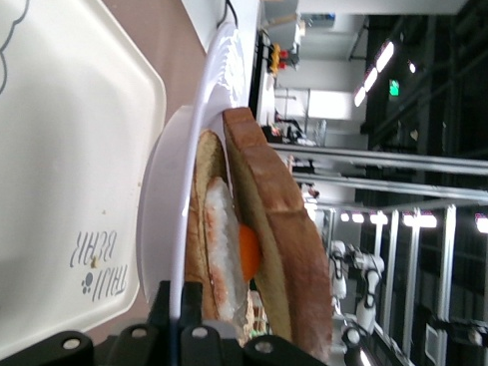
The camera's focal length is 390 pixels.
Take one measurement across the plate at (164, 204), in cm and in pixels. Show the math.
Physical size ≈ 13.4 cm
Opposite edges: (146, 297), (227, 23)
Size in pixels = √((227 - 146)² + (297 - 23)²) = 286 px
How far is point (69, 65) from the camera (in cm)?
28.7
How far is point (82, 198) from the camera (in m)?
0.326
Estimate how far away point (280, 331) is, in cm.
17.2
